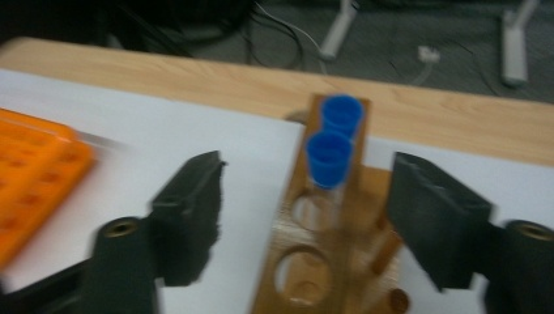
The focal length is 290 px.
(1) distance from camera to point (x=183, y=15)? Use a full sentence.
Solution: The distance from the camera to point (x=183, y=15) comes out to 137.6 centimeters.
(2) Could you tell me how far apart point (x=319, y=287) and point (x=124, y=230) really are? Use a full sentence.
Solution: Measured point to point, point (x=319, y=287) and point (x=124, y=230) are 13.9 centimeters apart.
(3) Calculate the distance from point (x=255, y=94) to point (x=192, y=56). Use a full sentence.
Solution: The actual distance between point (x=255, y=94) and point (x=192, y=56) is close to 131.0 centimeters.
(4) Checking: how far is point (x=407, y=224) from point (x=427, y=54)? Tell me briefly.
Solution: From point (x=407, y=224) to point (x=427, y=54) it is 143.4 centimeters.
(5) Is it the case that point (x=255, y=94) is closer to the camera than point (x=124, y=230)?
Solution: no
